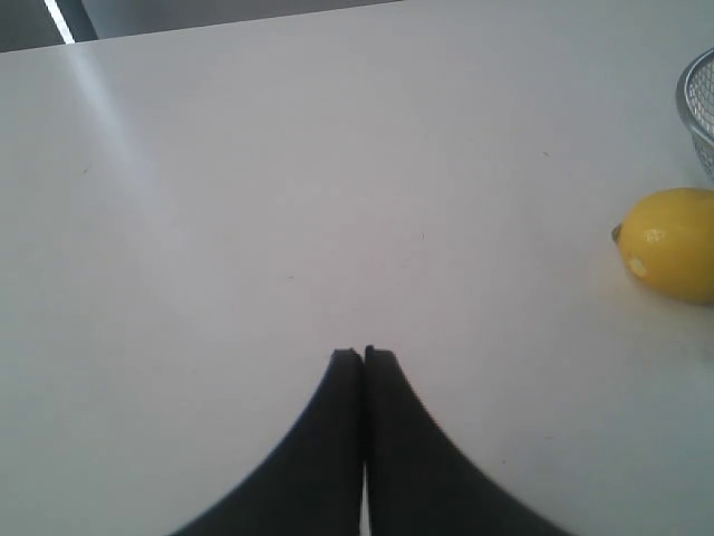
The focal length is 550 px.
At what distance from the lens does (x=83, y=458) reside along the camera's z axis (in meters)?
0.255

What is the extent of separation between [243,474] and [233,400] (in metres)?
0.038

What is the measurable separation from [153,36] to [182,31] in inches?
1.40

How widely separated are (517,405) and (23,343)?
268 mm

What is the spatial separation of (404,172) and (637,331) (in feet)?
0.614

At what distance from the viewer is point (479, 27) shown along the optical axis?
58.3 cm

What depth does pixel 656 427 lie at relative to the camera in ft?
0.773

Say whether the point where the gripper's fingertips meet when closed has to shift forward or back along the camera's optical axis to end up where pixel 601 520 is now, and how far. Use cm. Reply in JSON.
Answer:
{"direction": "forward", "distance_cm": 9.1}

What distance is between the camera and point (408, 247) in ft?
1.105

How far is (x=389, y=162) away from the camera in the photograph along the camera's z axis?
1.342 ft

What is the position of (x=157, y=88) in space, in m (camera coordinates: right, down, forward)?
(-0.200, -0.156, 0.559)

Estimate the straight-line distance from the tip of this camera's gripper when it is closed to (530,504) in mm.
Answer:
139

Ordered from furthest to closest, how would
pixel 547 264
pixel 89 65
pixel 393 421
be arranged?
1. pixel 89 65
2. pixel 547 264
3. pixel 393 421

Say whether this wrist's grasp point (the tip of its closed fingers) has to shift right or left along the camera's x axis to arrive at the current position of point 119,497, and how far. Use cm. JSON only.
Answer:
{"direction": "left", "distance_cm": 10.3}

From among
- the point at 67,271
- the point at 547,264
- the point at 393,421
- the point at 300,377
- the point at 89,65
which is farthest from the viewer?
the point at 89,65

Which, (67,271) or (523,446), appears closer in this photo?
(523,446)

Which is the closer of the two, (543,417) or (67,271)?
(543,417)

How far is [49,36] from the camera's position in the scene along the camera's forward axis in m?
0.994

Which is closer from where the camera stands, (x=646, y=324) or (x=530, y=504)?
(x=530, y=504)

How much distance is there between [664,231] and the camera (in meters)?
0.264

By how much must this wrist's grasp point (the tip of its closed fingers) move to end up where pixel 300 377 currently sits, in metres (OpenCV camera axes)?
(-0.029, 0.035, 0.155)

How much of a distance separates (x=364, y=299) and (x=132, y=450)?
0.446 feet

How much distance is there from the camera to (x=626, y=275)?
0.301 meters

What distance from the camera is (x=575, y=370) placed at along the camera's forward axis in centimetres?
26.1

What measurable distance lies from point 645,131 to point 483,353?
0.237 m

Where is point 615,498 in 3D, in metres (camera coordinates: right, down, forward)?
(0.101, 0.099, 0.216)

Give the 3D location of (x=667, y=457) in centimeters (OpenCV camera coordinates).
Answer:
(12.7, 8.7, 22.5)
